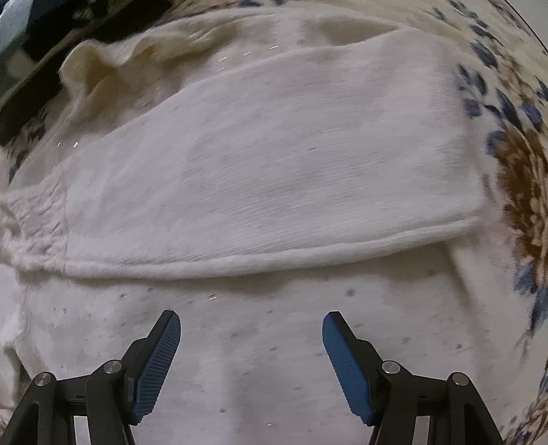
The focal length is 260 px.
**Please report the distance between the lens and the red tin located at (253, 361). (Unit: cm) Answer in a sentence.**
I can't answer that: there isn't a red tin in the photo.

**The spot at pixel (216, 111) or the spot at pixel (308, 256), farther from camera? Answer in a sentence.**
As for the spot at pixel (216, 111) and the spot at pixel (308, 256), the farther away is the spot at pixel (216, 111).

